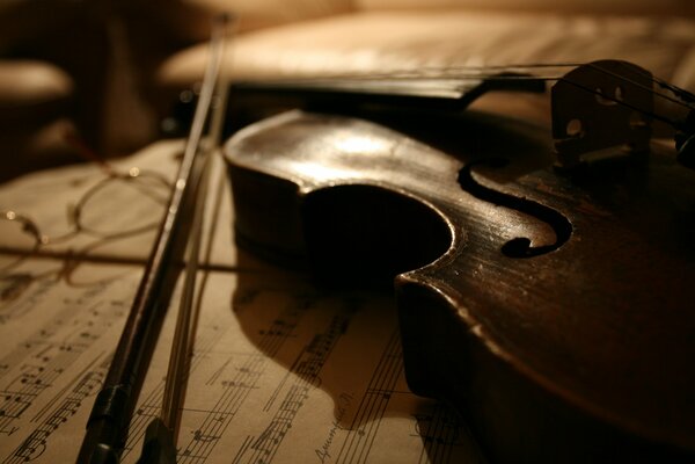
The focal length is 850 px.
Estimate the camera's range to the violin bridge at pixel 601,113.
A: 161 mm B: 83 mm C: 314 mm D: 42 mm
C
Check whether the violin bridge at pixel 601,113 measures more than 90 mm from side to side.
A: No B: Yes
A
